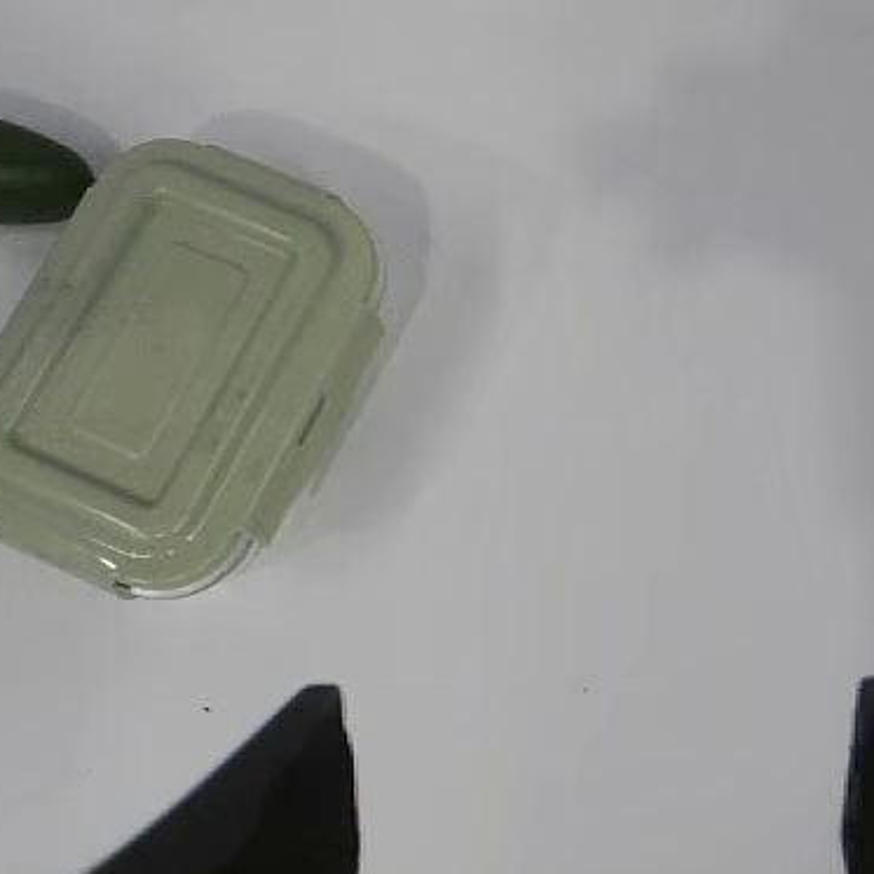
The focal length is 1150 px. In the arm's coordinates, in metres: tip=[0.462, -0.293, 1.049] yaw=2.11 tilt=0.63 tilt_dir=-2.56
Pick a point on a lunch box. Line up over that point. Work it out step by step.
Lunch box: at (169, 362)
Going straight down, the gripper lands at: (604, 757)
Error right in the picture ≈ -0.136 m
Error up in the picture ≈ 0.123 m
Picture right, in the arm's axes = (cos(yaw), sin(yaw)) = (cos(2.11), sin(2.11)) = (-0.513, 0.858)
Picture up, in the arm's axes = (-sin(yaw), cos(yaw)) = (-0.858, -0.513)
Move = error right × picture right + error up × picture up = -0.136 × (-0.513, 0.858) + 0.123 × (-0.858, -0.513) = (-0.036, -0.180) m
Target = tip + move = (0.462, -0.293) + (-0.036, -0.180) = (0.426, -0.473) m
Distance to move = √((-0.036)² + (-0.180)²) = 0.184 m
Lined up already (within 0.02 m)? 0.184 ≥ 0.02, so no
